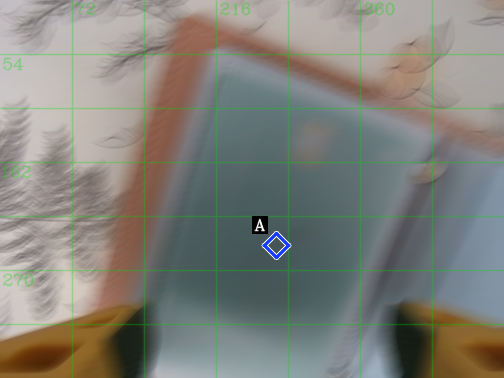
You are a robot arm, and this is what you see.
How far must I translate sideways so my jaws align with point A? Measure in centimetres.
Right by 0.2 centimeters
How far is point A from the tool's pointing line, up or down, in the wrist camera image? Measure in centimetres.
Up by 1.2 centimeters
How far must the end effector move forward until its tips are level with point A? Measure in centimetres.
Roughly 1.7 centimeters
